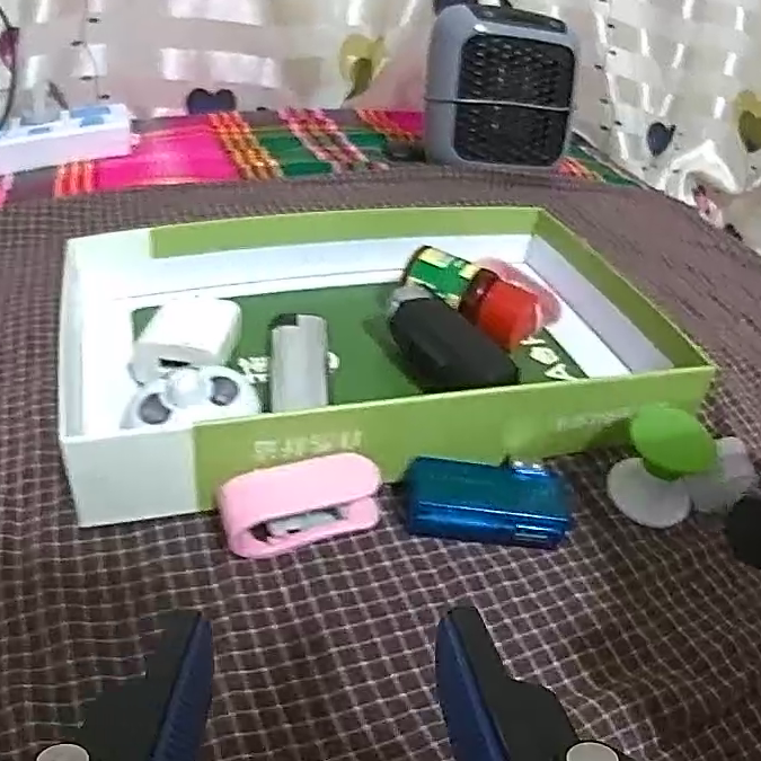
**If the centre marker had to be moved to sit on the green box at (524, 427), should the marker go left or right?**
Right

**A crop window starts centred on the image; to bring it closer to the green box at (524, 427), should it slide right or left?**
Right

